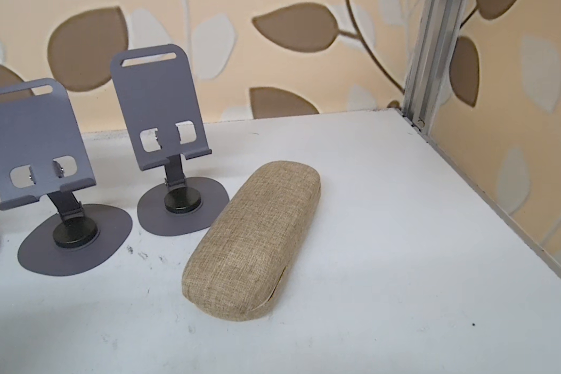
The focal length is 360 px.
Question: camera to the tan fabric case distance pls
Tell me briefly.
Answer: Approximately 9.7 inches.

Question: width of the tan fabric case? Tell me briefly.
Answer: Roughly 2.5 inches.

